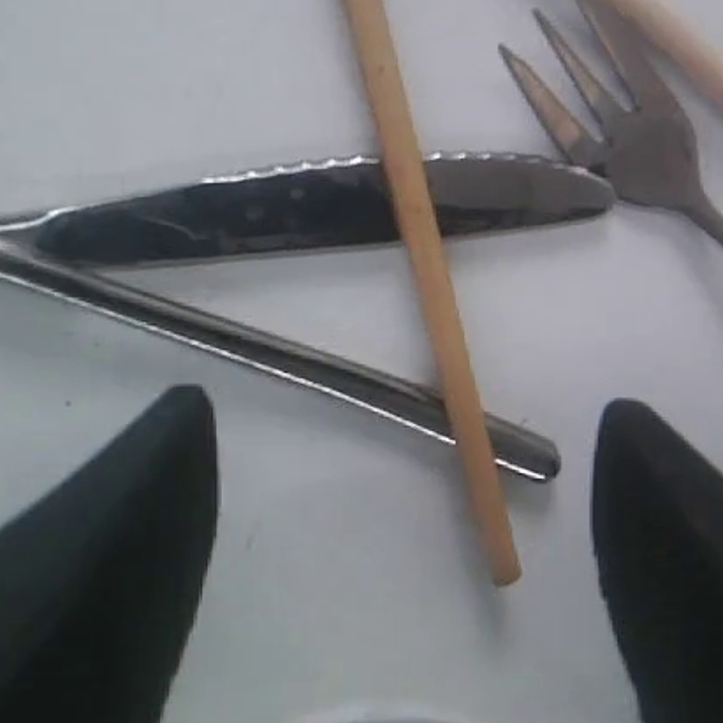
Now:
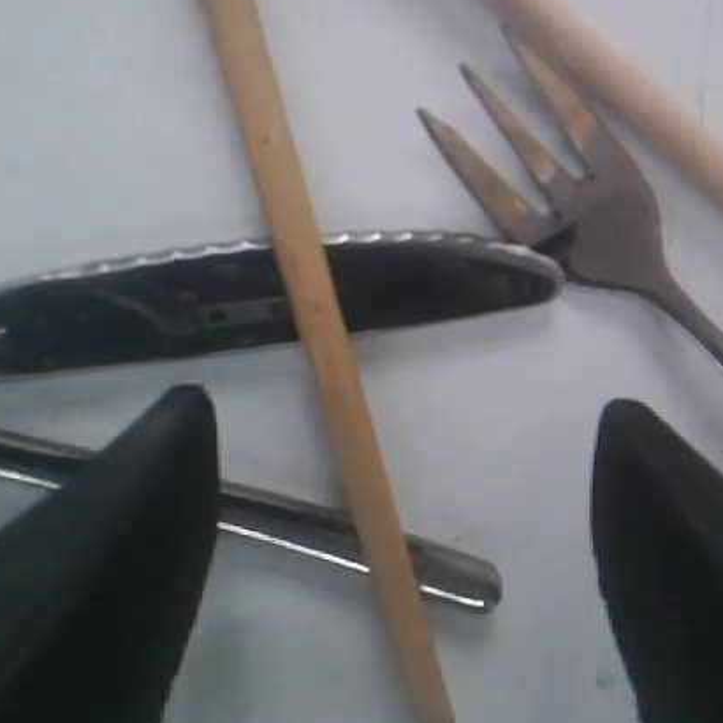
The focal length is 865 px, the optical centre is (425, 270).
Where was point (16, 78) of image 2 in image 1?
[189, 45]
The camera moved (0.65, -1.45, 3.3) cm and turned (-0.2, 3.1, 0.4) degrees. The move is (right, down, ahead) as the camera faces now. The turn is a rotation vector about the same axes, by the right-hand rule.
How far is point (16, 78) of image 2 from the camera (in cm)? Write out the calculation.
Same point in image 1: (189, 45)
Lens distortion: small
With the camera's turn undone = (189, 45) rotated by (0.2, -3.1, -0.4) degrees = (136, 40)
Disparity in x = 136 - 16 = 120 px
Pixels from centre = 136 - 425 = -289 px
Depth = (focal length * move right - pixels from centre * move ahead) / disparity = (865 * 0.65 - (-289) * 3.3) / 120 = (562.25 - (-953.7)) / 120 = 1515.95 / 120 = 12.6 cm
